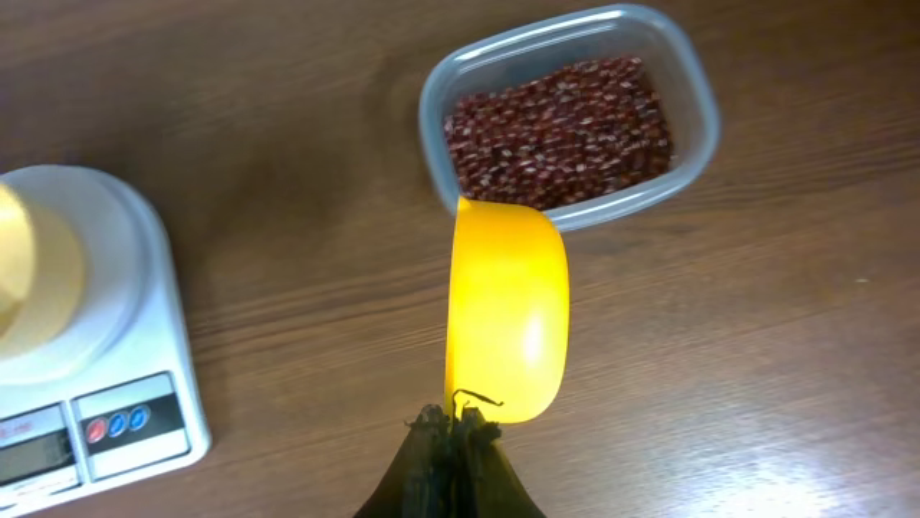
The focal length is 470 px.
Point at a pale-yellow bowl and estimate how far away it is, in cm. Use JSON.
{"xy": [43, 261], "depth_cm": 25.5}
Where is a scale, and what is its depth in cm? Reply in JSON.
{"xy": [104, 426], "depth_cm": 29.9}
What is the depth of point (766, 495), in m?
0.290
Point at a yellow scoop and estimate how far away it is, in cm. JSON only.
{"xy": [509, 271], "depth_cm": 10.2}
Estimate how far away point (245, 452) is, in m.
0.310
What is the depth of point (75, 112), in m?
0.362
